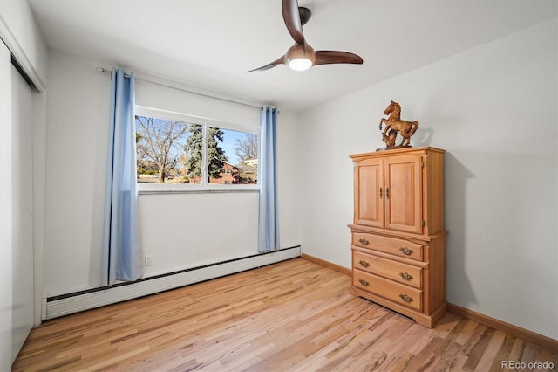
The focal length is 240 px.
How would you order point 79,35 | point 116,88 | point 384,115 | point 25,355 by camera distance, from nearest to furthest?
point 25,355 → point 79,35 → point 116,88 → point 384,115

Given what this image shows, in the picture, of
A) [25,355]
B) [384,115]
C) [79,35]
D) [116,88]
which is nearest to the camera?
[25,355]

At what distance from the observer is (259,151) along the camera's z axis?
3.65 meters

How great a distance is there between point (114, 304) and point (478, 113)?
158 inches

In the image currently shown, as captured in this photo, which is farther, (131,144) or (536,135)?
(131,144)

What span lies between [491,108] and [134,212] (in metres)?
3.57

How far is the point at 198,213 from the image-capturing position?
10.0ft

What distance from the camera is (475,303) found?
7.20 feet

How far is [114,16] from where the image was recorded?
178 centimetres

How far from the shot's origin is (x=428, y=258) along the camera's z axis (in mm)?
2117

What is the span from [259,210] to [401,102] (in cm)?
233

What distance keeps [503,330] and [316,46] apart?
296cm

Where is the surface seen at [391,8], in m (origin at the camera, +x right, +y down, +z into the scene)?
(0.81, -1.27, 1.69)

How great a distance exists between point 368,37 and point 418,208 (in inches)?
61.5

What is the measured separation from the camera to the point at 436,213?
2248 millimetres

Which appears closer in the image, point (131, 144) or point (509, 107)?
point (509, 107)

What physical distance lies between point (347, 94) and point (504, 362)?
3.07 meters

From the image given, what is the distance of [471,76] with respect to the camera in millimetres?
2207

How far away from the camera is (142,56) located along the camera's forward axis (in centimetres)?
233

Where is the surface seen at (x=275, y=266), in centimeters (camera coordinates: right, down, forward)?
(-6, 123, 361)

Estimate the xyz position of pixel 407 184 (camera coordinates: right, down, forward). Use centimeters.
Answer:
(122, -1, 224)

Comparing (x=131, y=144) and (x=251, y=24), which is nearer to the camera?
(x=251, y=24)

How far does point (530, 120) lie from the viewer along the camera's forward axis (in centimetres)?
192
